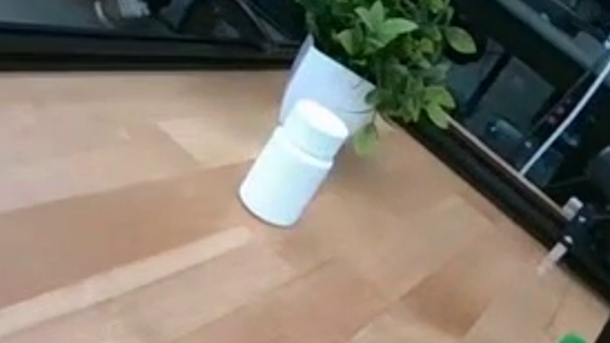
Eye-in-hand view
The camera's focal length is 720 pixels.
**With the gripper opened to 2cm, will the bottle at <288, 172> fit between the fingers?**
No

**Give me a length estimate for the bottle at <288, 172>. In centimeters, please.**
7.8cm

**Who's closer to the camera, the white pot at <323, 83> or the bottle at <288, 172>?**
The bottle

